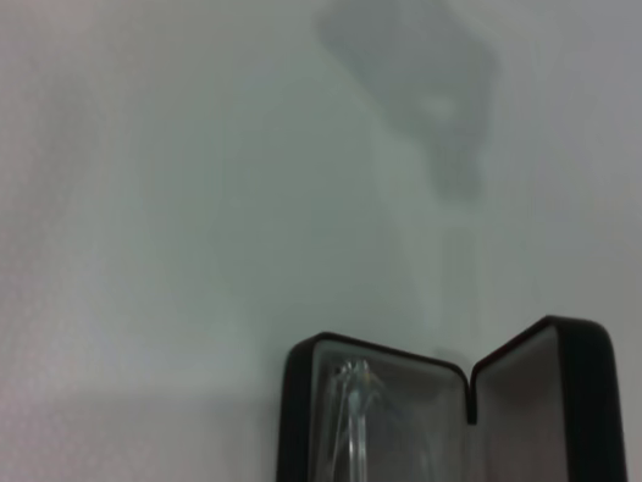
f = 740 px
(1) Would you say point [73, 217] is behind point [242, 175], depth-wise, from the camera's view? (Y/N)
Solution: N.
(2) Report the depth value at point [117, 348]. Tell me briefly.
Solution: Point [117, 348] sits 8.0 inches from the camera.
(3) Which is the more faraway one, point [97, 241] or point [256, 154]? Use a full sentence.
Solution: Comparing point [256, 154] and point [97, 241], the more distant object is point [256, 154].
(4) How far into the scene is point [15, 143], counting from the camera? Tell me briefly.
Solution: The image puts point [15, 143] at a depth of 8.0 inches.
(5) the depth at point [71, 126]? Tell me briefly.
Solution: Measured from the camera, point [71, 126] is 8.4 inches away.
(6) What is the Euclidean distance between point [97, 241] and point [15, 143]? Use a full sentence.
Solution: The segment joining point [97, 241] and point [15, 143] has a length of 1.3 inches.
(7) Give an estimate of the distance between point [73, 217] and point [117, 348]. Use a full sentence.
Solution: Taking depth into account, point [73, 217] and point [117, 348] are 1.5 inches apart.
